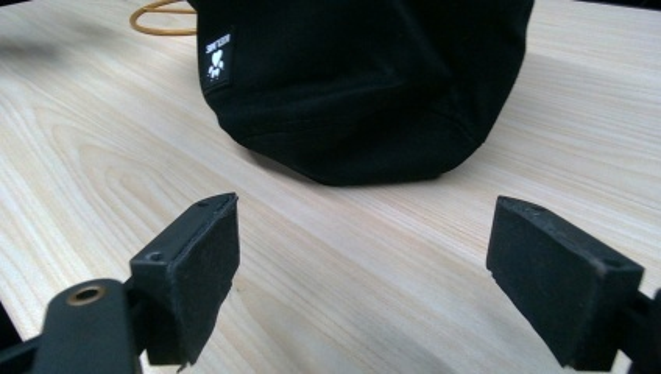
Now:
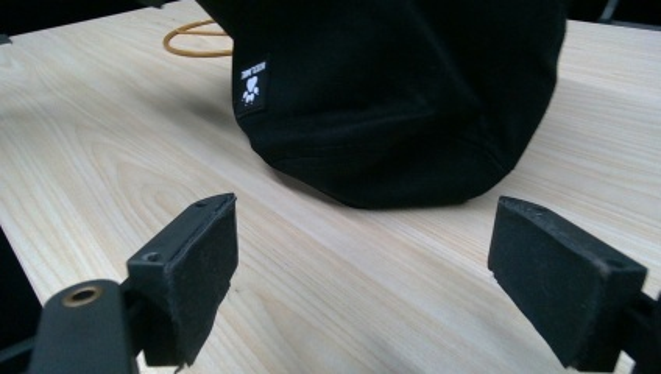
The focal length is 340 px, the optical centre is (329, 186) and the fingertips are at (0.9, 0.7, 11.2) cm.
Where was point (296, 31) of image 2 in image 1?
[259, 0]
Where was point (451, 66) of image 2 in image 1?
[418, 35]
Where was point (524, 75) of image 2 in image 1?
[492, 45]
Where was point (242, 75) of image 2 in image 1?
[207, 49]
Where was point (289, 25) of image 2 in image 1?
out of view
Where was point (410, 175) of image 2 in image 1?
[382, 150]
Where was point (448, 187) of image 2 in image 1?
[420, 162]
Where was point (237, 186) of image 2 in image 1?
[207, 166]
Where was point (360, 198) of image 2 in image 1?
[331, 175]
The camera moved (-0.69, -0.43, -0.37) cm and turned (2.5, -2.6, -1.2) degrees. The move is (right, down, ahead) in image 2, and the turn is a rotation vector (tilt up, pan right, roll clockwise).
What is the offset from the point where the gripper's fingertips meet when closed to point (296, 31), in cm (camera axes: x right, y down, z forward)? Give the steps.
Same point in image 1: (259, 0)
Lens distortion: small
Corrected for the turn = (259, 0) rotated by (-2.5, 2.6, 1.2) degrees = (280, 19)
Parallax in x = 280 - 296 = -16 px
Pixels from centre = 280 - 329 = -49 px
Depth = (focal length × move right - pixels from centre × move ahead) / parallax = (340 × (-0.69) - (-49) × (-0.37)) / (-16) = (-234.6 - 18.13) / (-16) = -252.73 / (-16) = 15.8 cm
Right of the camera = (x - centre x) × depth / focal length = (296 - 329) × 15.8 / 340 = -1.5 cm
Down from the camera = (y - centre y) × depth / focal length = (31 - 186) × 15.8 / 340 = -7.2 cm
From the fingertips = (right, down, depth) - fingertips = (-1.5, -7.2, 15.8) - (0.9, 0.7, 11.2) = (-2.4, -7.9, 4.6) cm
Is that point where the fingertips would close? no
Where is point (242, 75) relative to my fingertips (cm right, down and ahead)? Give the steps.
Same point in image 1: (207, 49)
Lens distortion: small, but the parallax is too slight for a reliable depth
Depth by eye ≈ 19.3 cm
Right of the camera = (x - centre x) × depth / focal length = (242 - 329) × 19.3 / 340 = -4.9 cm
Down from the camera = (y - centre y) × depth / focal length = (75 - 186) × 19.3 / 340 = -6.3 cm
From the fingertips = (right, down, depth) - fingertips = (-4.9, -6.3, 19.3) - (0.9, 0.7, 11.2) = (-5.8, -7.0, 8.1) cm
Is that point where the fingertips would close? no
